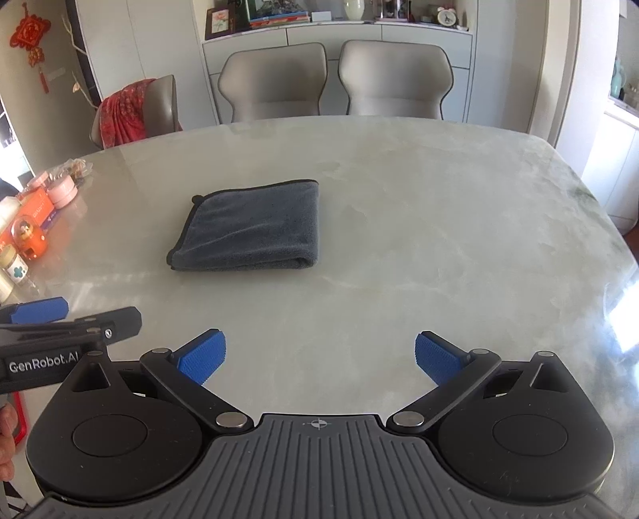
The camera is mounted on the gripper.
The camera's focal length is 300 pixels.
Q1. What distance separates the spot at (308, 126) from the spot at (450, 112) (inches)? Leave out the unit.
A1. 38.2

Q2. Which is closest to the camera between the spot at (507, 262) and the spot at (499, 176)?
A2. spot at (507, 262)

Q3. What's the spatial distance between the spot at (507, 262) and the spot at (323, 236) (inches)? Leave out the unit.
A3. 9.3

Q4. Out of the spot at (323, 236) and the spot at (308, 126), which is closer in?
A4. spot at (323, 236)

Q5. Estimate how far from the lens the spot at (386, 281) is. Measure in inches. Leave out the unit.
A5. 12.6

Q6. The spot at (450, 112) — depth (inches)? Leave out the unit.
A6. 47.0

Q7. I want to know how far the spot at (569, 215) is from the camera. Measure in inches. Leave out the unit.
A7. 14.6

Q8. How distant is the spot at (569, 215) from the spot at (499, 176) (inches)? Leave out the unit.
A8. 5.9

